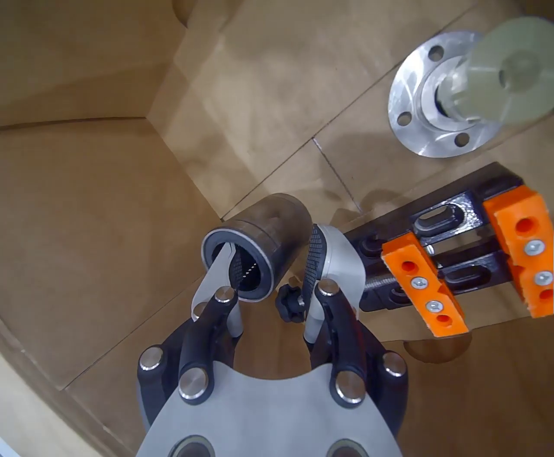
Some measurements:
quick q: the pale post at (438, 99) under 2 inches from the cam? (yes/no)
no
Work out how far the spot at pixel (133, 124) is from the camera's viewpoint.
6.6 inches
From where this photo was taken, how far away is the spot at pixel (357, 65)?
4.4 inches
From this vantage point, how far off is the spot at pixel (220, 203)?
7.5 inches
What is the true 3D distance from the pale post at (438, 99) to the spot at pixel (348, 271)?
3.9 inches
closest to cam between the spot at pixel (240, 118) and the spot at pixel (348, 271)?
the spot at pixel (348, 271)
If you stretched a string from the spot at pixel (220, 203) straight to the spot at pixel (240, 118), how long would it be?
2.9 inches
